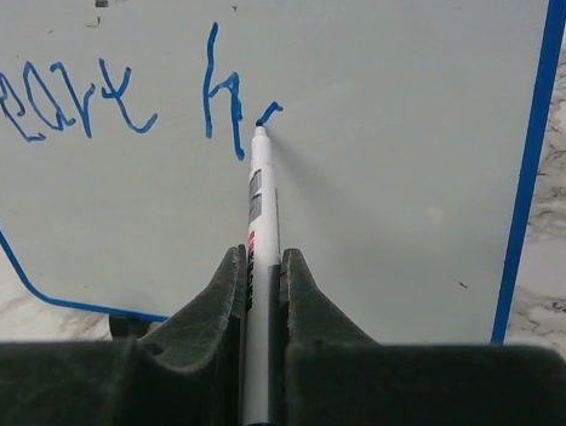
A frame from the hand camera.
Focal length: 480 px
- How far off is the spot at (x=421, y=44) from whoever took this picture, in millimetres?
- 161 mm.
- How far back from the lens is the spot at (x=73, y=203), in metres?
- 0.260 m.
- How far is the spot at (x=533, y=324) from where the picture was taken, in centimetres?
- 27.2 cm.
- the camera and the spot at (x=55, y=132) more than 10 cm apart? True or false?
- True.
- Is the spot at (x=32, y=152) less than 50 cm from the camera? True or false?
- True.
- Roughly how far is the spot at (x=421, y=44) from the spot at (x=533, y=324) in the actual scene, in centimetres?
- 19.1 cm.
